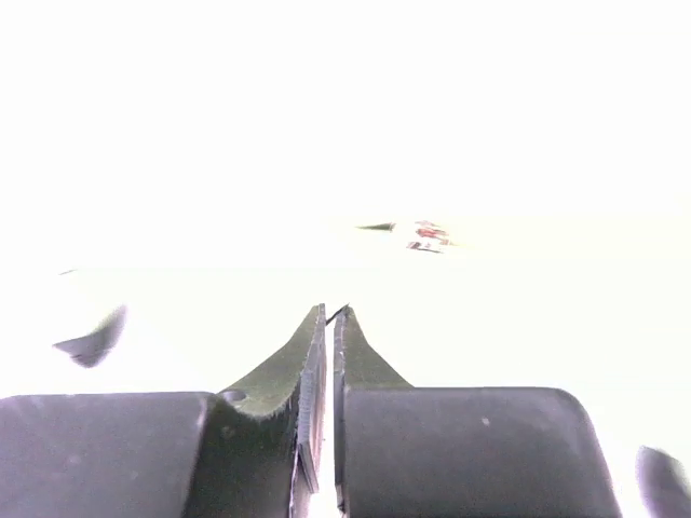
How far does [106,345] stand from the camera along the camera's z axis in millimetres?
279

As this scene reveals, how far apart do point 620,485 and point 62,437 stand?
23.3cm

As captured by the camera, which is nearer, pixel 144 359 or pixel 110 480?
pixel 110 480

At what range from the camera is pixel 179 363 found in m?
0.266

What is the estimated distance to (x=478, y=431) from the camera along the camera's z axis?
0.106ft

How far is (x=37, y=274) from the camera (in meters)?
0.326

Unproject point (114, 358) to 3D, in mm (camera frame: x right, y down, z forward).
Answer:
(-150, 61, 273)

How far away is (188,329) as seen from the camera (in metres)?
0.281

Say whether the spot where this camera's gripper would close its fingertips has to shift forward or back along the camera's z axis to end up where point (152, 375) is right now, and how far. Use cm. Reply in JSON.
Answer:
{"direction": "forward", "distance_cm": 11.5}

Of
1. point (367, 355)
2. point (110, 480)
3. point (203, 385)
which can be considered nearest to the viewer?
point (110, 480)

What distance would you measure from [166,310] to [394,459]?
0.292 metres

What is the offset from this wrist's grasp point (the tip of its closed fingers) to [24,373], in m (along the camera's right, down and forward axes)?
(-0.203, 0.051, 0.123)

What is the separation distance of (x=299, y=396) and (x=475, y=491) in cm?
5.0

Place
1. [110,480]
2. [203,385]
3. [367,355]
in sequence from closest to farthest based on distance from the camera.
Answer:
1. [110,480]
2. [367,355]
3. [203,385]

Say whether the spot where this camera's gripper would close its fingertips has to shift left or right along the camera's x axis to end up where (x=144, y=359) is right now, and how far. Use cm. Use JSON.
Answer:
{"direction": "left", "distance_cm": 12.5}

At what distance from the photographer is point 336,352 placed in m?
0.102

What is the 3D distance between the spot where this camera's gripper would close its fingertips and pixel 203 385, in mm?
143

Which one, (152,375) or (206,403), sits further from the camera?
(152,375)

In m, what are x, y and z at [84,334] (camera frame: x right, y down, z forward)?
(-0.178, 0.047, 0.286)

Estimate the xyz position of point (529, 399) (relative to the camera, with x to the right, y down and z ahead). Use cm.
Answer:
(1.4, 1.1, 3.4)

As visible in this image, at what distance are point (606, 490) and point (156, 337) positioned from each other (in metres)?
0.291

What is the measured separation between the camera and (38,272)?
32.7cm

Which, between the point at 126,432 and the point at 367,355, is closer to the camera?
the point at 126,432

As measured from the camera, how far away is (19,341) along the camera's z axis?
0.288 metres

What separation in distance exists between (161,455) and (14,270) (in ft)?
1.274

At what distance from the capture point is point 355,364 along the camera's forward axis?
0.308 ft
